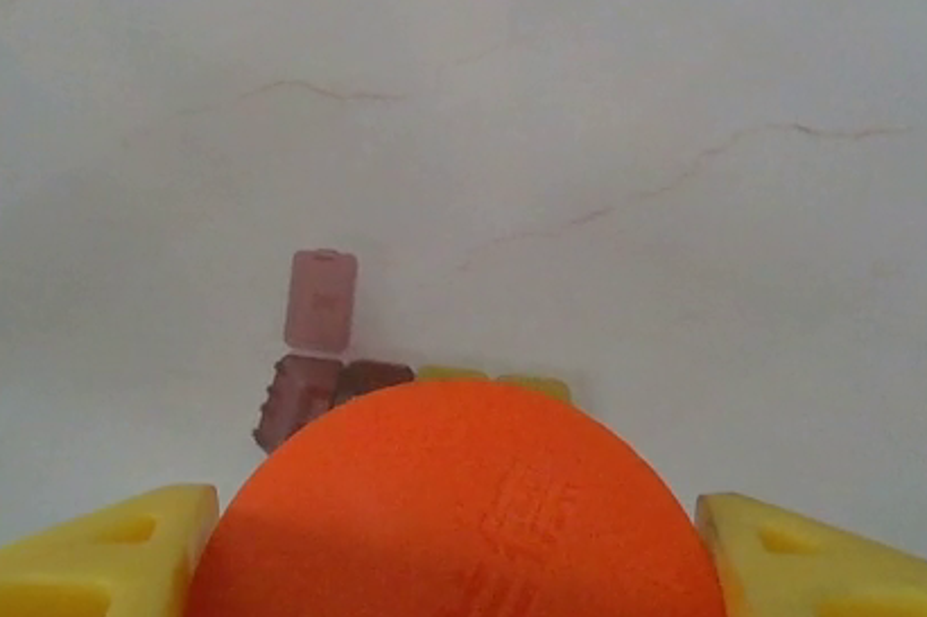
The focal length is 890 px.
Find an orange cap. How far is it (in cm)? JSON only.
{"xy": [457, 575], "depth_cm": 7.5}
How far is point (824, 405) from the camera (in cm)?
31.7
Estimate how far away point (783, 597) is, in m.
0.068
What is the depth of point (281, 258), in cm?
40.1
